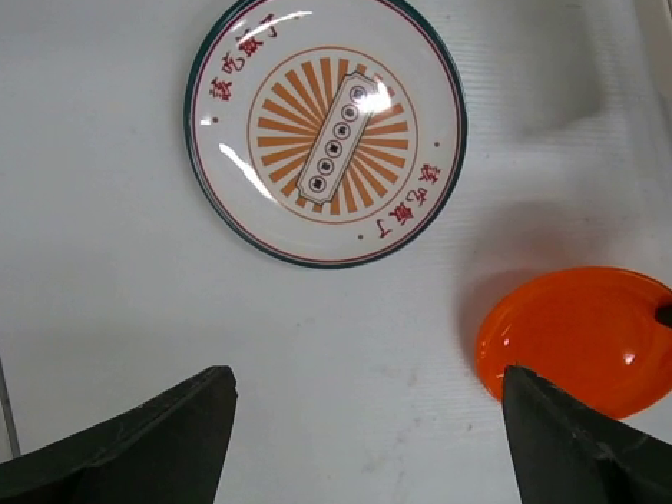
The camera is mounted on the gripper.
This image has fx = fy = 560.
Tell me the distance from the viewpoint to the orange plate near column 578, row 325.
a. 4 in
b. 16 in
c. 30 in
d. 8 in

b. 16 in

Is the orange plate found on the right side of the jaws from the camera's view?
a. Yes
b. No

a. Yes

